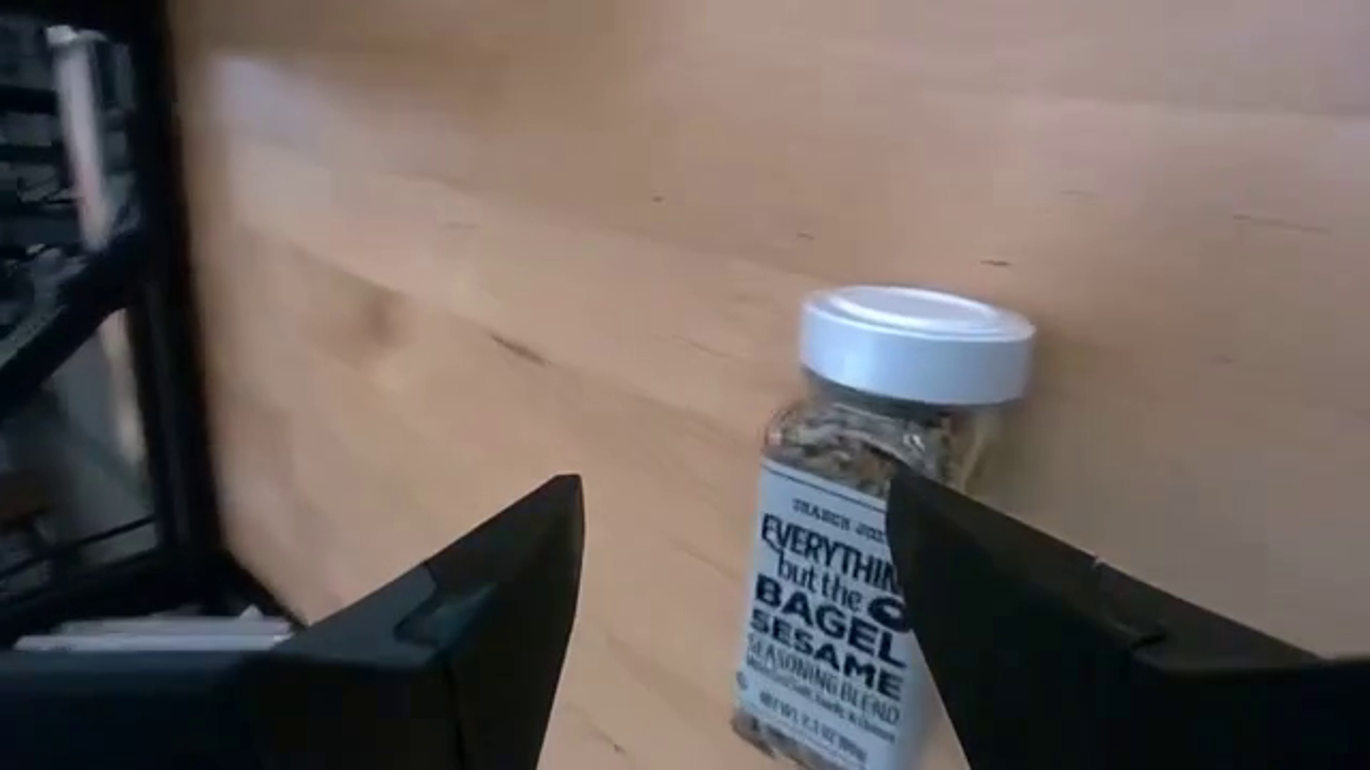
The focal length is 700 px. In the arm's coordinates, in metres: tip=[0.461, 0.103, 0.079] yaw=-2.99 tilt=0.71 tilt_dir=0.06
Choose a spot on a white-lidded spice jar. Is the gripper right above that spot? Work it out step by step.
White-lidded spice jar: at (915, 353)
Where the gripper would land: (857, 444)
Offset right in the picture ≈ 0.009 m
Offset up in the picture ≈ 0.020 m
Picture right, in the arm's axes = (cos(yaw), sin(yaw)) = (cos(-2.99), sin(-2.99)) = (-0.989, -0.151)
Picture up, in the arm's axes = (-sin(yaw), cos(yaw)) = (0.151, -0.989)
Move = offset right × picture right + offset up × picture up = 0.009 × (-0.989, -0.151) + 0.020 × (0.151, -0.989) = (-0.006, -0.021) m
New position = tip + move = (0.461, 0.103) + (-0.006, -0.021) = (0.455, 0.082) m
Distance to move = √((-0.006)² + (-0.021)²) = 0.022 m
Lined up (within 0.02 m)? 0.022 ≥ 0.02, so no
